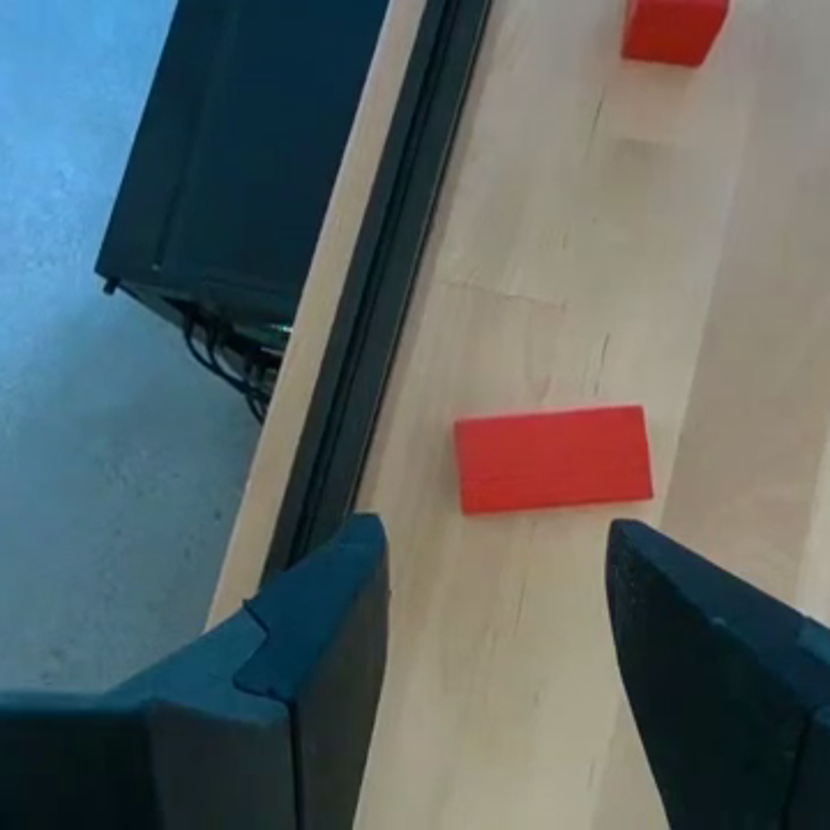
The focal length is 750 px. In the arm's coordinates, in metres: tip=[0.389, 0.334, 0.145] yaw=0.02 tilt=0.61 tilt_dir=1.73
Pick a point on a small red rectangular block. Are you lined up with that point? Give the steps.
Small red rectangular block: pixel (547, 459)
Where the gripper would land, going straight down: (507, 589)
Offset right in the image ≈ 0.014 m
Offset up in the image ≈ 0.039 m
Image right, in the arm's axes = (cos(yaw), sin(yaw)) = (cos(0.02), sin(0.02)) = (1.000, 0.020)
Image up, in the arm's axes = (-sin(yaw), cos(yaw)) = (-0.020, 1.000)
Move = offset right × image right + offset up × image up = 0.014 × (1.000, 0.020) + 0.039 × (-0.020, 1.000) = (0.013, 0.039) m
Target = tip + move = (0.389, 0.334) + (0.013, 0.039) = (0.402, 0.373) m
Distance to move = √(0.013² + 0.039²) = 0.041 m
Lined up (within 0.02 m)? 0.041 ≥ 0.02, so no
